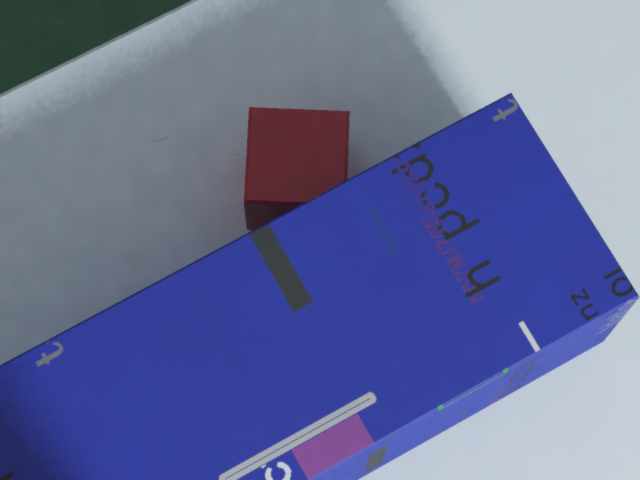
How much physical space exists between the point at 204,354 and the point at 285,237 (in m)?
0.045

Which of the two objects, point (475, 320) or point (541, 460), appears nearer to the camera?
point (475, 320)

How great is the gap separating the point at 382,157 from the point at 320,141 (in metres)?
0.042

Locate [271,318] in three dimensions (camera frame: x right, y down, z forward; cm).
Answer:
(-1.5, 2.4, 52.0)

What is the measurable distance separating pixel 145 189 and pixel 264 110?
2.27 inches

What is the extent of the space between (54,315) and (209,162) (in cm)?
7.7

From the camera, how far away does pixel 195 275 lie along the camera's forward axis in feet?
1.717

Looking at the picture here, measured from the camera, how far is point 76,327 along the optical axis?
51.9 centimetres

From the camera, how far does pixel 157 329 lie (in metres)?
0.519

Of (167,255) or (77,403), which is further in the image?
(167,255)

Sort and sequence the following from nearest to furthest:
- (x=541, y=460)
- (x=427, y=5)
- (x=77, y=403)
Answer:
1. (x=77, y=403)
2. (x=541, y=460)
3. (x=427, y=5)

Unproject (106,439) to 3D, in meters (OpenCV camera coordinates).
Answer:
(-0.064, 0.060, 0.509)

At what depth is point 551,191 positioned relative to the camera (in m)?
0.532

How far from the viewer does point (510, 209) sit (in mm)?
530

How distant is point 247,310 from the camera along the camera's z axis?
0.521m

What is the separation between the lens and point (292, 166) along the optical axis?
0.568m

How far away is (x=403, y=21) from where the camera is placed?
2.032ft

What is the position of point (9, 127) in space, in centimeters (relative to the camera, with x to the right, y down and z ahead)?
(-11.2, -4.0, 60.7)

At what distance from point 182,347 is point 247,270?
0.103 ft

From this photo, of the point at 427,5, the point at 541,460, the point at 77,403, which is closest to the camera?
the point at 77,403

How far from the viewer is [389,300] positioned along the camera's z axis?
0.522m

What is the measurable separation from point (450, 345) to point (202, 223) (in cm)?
12.0
